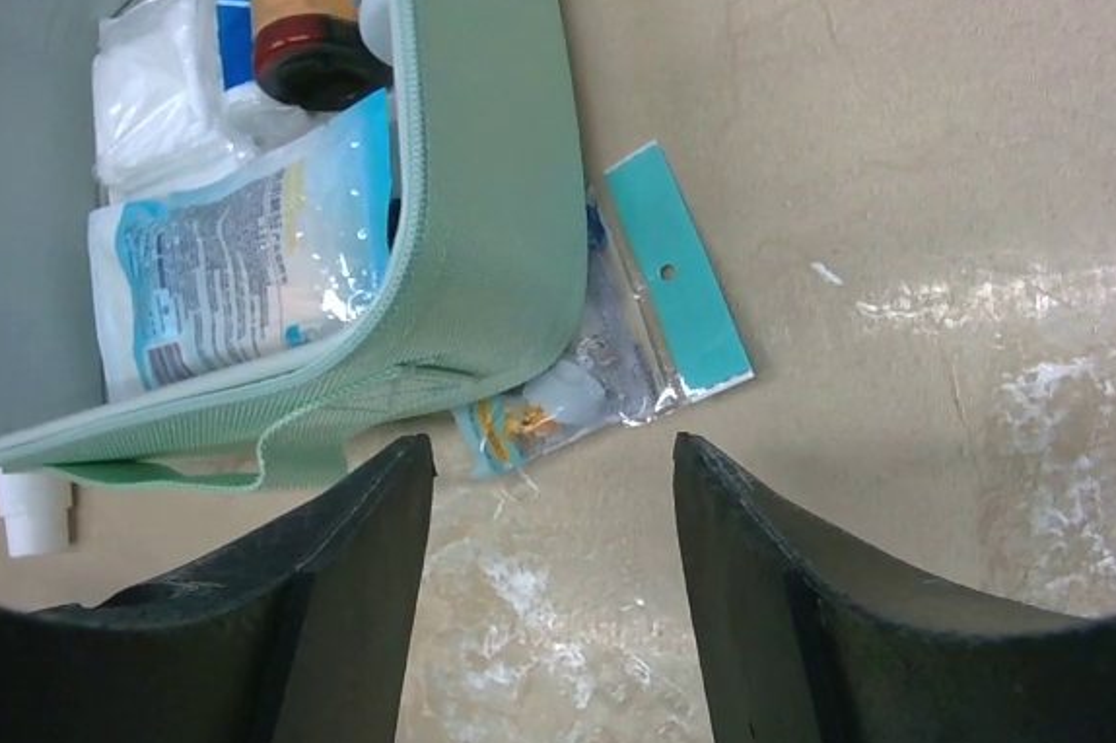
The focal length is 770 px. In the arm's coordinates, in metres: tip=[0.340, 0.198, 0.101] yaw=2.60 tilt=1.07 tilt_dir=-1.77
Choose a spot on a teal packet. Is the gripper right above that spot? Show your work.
Teal packet: at (654, 349)
Spot straight below the gripper: (708, 448)
Offset right in the image ~ -0.015 m
Offset up in the image ~ 0.029 m
Image right, in the arm's axes = (cos(yaw), sin(yaw)) = (cos(2.60), sin(2.60)) = (-0.857, 0.516)
Image up, in the arm's axes = (-sin(yaw), cos(yaw)) = (-0.516, -0.857)
Move = offset right * image right + offset up * image up = -0.015 * (-0.857, 0.516) + 0.029 * (-0.516, -0.857) = (-0.002, -0.033) m
New position = tip + move = (0.340, 0.198) + (-0.002, -0.033) = (0.338, 0.165) m
Distance to move = sqrt((-0.002)**2 + (-0.033)**2) = 0.033 m
Lined up (within 0.02 m)? 0.033 >= 0.02, so no
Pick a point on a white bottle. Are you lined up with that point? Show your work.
White bottle: at (370, 28)
Spot straight below the gripper: (708, 448)
Offset right in the image ~ -0.081 m
Offset up in the image ~ 0.124 m
Image right, in the arm's axes = (cos(yaw), sin(yaw)) = (cos(2.60), sin(2.60)) = (-0.857, 0.516)
Image up, in the arm's axes = (-sin(yaw), cos(yaw)) = (-0.516, -0.857)
Move = offset right * image right + offset up * image up = -0.081 * (-0.857, 0.516) + 0.124 * (-0.516, -0.857) = (0.005, -0.148) m
New position = tip + move = (0.340, 0.198) + (0.005, -0.148) = (0.345, 0.050) m
Distance to move = sqrt(0.005**2 + (-0.148)**2) = 0.148 m
Lined up (within 0.02 m)? 0.148 >= 0.02, so no
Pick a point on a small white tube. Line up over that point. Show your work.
Small white tube: at (32, 500)
Spot straight below the gripper: (708, 448)
Offset right in the image ~ -0.329 m
Offset up in the image ~ -0.029 m
Image right, in the arm's axes = (cos(yaw), sin(yaw)) = (cos(2.60), sin(2.60)) = (-0.857, 0.516)
Image up, in the arm's axes = (-sin(yaw), cos(yaw)) = (-0.516, -0.857)
Move = offset right * image right + offset up * image up = -0.329 * (-0.857, 0.516) + (-0.029) * (-0.516, -0.857) = (0.297, -0.145) m
New position = tip + move = (0.340, 0.198) + (0.297, -0.145) = (0.637, 0.053) m
Distance to move = sqrt(0.297**2 + (-0.145)**2) = 0.331 m
Lined up to begin with (within 0.02 m)? 0.331 >= 0.02, so no
